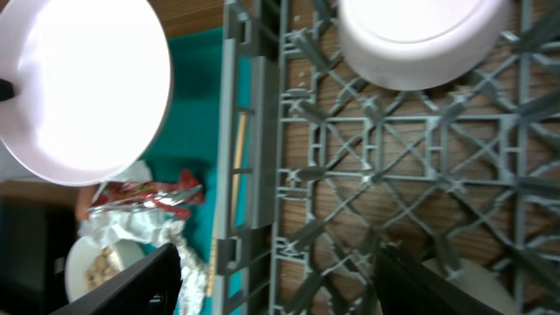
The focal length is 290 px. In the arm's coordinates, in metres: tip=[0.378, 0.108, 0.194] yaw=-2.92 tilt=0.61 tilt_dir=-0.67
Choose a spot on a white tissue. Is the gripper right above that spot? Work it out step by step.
White tissue: at (109, 227)
Spot straight below the gripper: (359, 198)
Gap right in the picture: about -0.292 m
Gap up in the picture: about -0.046 m
Picture right, in the arm's axes = (cos(yaw), sin(yaw)) = (cos(-2.92), sin(-2.92)) = (-0.976, -0.220)
Picture up, in the arm's axes = (-sin(yaw), cos(yaw)) = (0.220, -0.976)
Move = gap right * picture right + gap up * picture up = -0.292 * (-0.976, -0.220) + (-0.046) * (0.220, -0.976) = (0.275, 0.109) m
New position = tip + move = (0.378, 0.108) + (0.275, 0.109) = (0.653, 0.217) m
Length of the move = sqrt(0.275^2 + 0.109^2) = 0.296 m
Lined up (within 0.02 m)? 0.296 >= 0.02, so no
